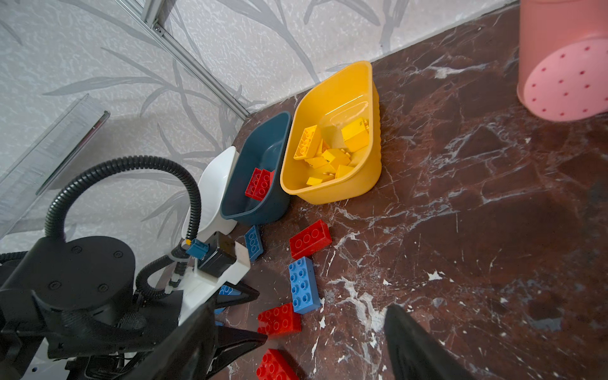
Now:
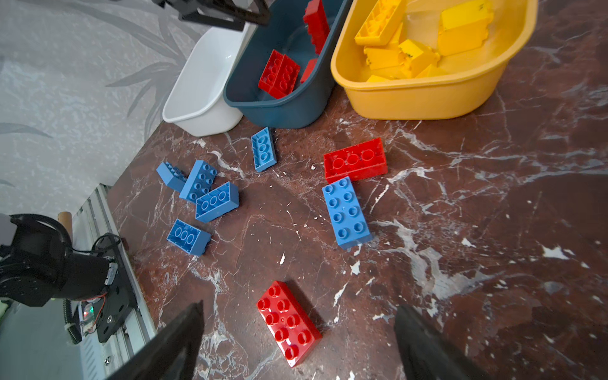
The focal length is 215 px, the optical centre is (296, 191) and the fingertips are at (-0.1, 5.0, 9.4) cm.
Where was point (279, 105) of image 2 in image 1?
[255, 212]
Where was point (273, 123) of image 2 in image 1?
[257, 222]
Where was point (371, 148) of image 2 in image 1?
[317, 227]
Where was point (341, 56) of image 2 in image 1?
[286, 171]
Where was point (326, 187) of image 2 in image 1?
[290, 266]
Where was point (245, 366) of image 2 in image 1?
out of view
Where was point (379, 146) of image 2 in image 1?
[322, 225]
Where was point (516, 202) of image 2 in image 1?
[408, 245]
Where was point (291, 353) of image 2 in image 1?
out of view
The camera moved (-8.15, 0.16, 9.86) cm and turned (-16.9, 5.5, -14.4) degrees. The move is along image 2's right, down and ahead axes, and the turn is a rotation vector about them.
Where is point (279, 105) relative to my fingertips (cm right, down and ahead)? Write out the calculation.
Match in image 1: (255, 212)
Lens distortion: small
Corrected for the turn = (255, 212) rotated by (16.9, -5.5, 14.4) degrees = (236, 134)
Parallax in x = 236 − 279 = -43 px
Pixels from centre = 236 − 296 = -60 px
Depth = (focal length × move right − pixels from centre × move ahead) / parallax = (215 × (-8.15) − (-60) × 9.86) / (-43) = (-1752.25 − (-591.6)) / (-43) = -1160.65 / (-43) = 27.0 cm
Right of the camera ≈ -2.1 cm
Down from the camera ≈ -10.1 cm
From the fingertips = (right, down, depth) − fingertips = (-2.1, -10.1, 27.0) − (-0.1, 5.0, 9.4) = (-2.0, -15.1, 17.6) cm
Would closing now pinch that exact spot? no
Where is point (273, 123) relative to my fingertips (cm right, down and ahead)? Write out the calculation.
Match in image 1: (257, 222)
Lens distortion: small
Corrected for the turn = (257, 222) rotated by (16.9, -5.5, 14.4) degrees = (236, 145)
Parallax in x = 236 − 273 = -37 px
Pixels from centre = 236 − 296 = -60 px
Depth = (focal length × move right − pixels from centre × move ahead) / parallax = (215 × (-8.15) − (-60) × 9.86) / (-37) = (-1752.25 − (-591.6)) / (-37) = -1160.65 / (-37) = 31.4 cm
Right of the camera ≈ -3.3 cm
Down from the camera ≈ -9.3 cm
From the fingertips = (right, down, depth) − fingertips = (-3.3, -9.3, 31.4) − (-0.1, 5.0, 9.4) = (-3.2, -14.3, 22.0) cm
Would closing now pinch that exact spot? no
